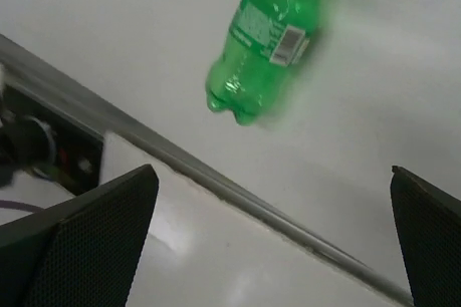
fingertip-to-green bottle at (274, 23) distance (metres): 0.16
